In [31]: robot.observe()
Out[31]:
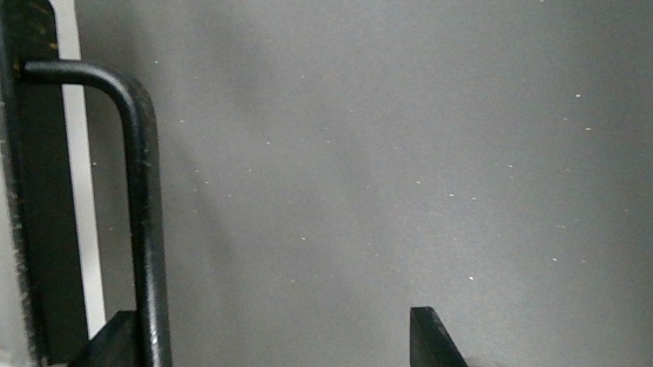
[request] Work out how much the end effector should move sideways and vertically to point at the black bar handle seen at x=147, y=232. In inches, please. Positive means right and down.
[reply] -1.5, -1.8
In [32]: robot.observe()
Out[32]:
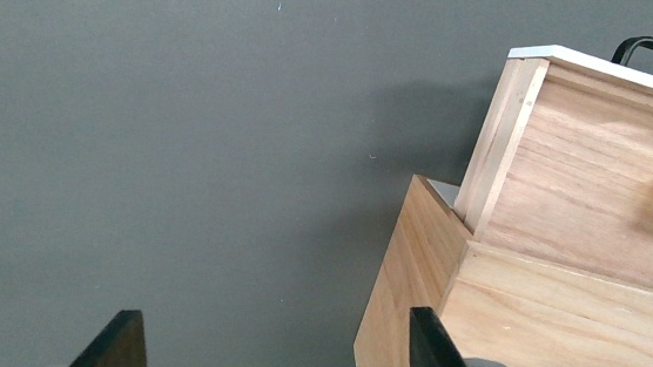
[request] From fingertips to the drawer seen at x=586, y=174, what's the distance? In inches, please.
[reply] 15.6
